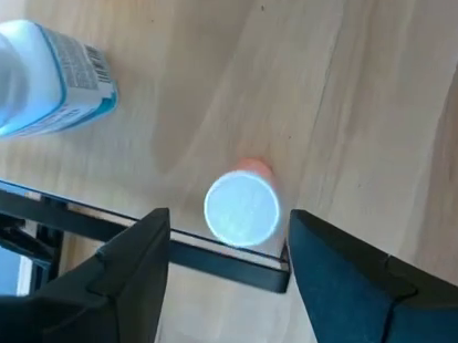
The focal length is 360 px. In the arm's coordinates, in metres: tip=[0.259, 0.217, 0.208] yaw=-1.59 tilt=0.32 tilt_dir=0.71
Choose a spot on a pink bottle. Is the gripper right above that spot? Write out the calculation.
Pink bottle: at (242, 206)
Going straight down, the gripper lands at: (247, 204)
Gap right in the image ~ -0.001 m
Gap up in the image ~ 0.000 m
Image right, in the arm's axes = (cos(yaw), sin(yaw)) = (cos(-1.59), sin(-1.59)) = (-0.019, -1.000)
Image up, in the arm's axes = (-sin(yaw), cos(yaw)) = (1.000, -0.019)
Move = gap right * image right + gap up * image up = -0.001 * (-0.019, -1.000) + 0.000 * (1.000, -0.019) = (0.000, 0.001) m
Goal = tip + move = (0.259, 0.217) + (0.000, 0.001) = (0.259, 0.218) m
Length of the move = sqrt(0.000**2 + 0.001**2) = 0.001 m
Lined up (within 0.02 m)? 0.001 < 0.02, so yes
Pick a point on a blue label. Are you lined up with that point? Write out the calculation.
Blue label: at (77, 107)
Going straight down, the gripper lands at: (247, 204)
Gap right in the image ~ -0.072 m
Gap up in the image ~ 0.039 m
Image right, in the arm's axes = (cos(yaw), sin(yaw)) = (cos(-1.59), sin(-1.59)) = (-0.019, -1.000)
Image up, in the arm's axes = (-sin(yaw), cos(yaw)) = (1.000, -0.019)
Move = gap right * image right + gap up * image up = -0.072 * (-0.019, -1.000) + 0.039 * (1.000, -0.019) = (0.040, 0.071) m
Goal = tip + move = (0.259, 0.217) + (0.040, 0.071) = (0.299, 0.288) m
Length of the move = sqrt(0.040**2 + 0.071**2) = 0.081 m
Lined up (within 0.02 m)? 0.081 >= 0.02, so no
